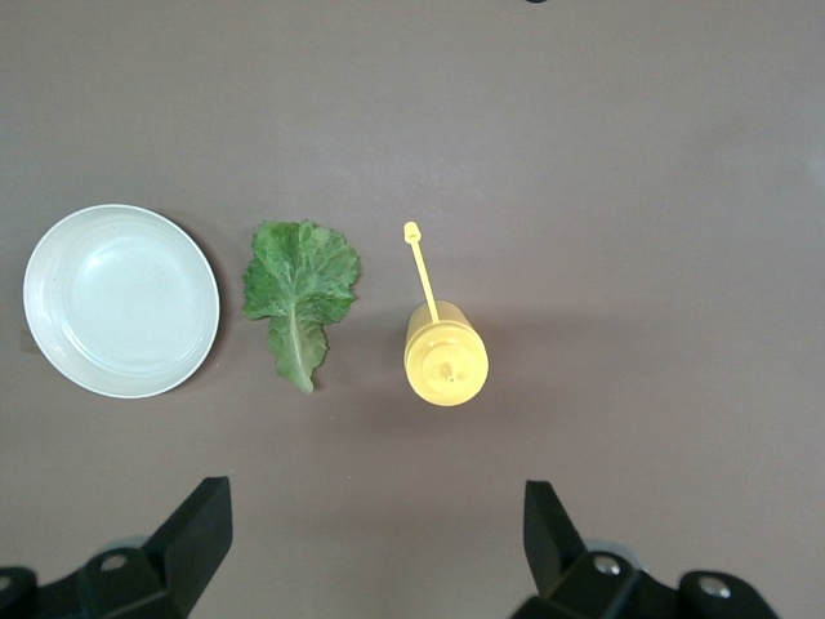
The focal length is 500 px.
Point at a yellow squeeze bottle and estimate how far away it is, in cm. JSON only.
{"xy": [445, 355], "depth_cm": 36.0}
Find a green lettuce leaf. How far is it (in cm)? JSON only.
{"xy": [302, 274], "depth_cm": 50.7}
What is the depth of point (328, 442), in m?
0.55
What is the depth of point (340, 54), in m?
0.50
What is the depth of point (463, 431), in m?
0.55
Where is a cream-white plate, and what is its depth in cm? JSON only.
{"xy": [121, 302], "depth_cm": 52.1}
